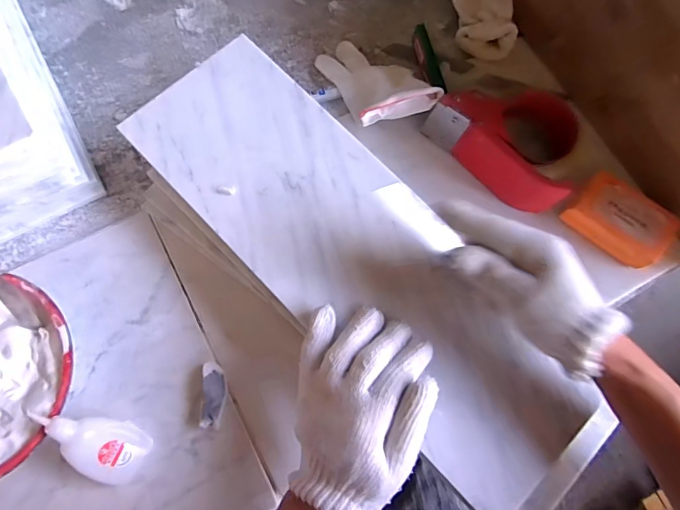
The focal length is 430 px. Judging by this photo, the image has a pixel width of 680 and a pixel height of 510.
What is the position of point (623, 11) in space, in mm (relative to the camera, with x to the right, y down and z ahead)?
(253, -219, 395)

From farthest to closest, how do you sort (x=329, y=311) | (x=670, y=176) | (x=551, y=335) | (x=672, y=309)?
(x=672, y=309) > (x=670, y=176) > (x=329, y=311) > (x=551, y=335)

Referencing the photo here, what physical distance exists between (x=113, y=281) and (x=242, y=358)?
0.490 ft

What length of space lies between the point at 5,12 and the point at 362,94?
38.0 cm

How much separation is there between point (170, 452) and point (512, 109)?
456 mm

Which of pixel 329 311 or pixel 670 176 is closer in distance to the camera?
pixel 329 311

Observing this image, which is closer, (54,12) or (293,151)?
(293,151)

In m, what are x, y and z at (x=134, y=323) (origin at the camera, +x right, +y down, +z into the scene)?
(-0.194, 0.064, 0.396)

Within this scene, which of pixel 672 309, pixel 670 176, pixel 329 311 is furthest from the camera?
pixel 672 309

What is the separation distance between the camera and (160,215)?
41.1 cm

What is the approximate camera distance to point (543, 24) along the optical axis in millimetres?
480

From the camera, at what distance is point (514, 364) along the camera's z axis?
353mm

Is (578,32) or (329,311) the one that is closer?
(329,311)

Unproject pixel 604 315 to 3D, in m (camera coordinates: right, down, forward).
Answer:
(0.169, 0.039, 0.282)

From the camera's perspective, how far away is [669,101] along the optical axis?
1.293 ft

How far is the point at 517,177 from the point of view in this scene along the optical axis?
42.4 centimetres

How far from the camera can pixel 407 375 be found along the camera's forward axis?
0.307 meters

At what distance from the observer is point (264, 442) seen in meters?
0.377

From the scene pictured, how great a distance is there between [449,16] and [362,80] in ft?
0.504

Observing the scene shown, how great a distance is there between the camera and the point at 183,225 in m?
0.402

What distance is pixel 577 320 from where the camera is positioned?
280 mm

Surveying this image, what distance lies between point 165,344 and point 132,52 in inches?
13.38

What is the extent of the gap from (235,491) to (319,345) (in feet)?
0.517
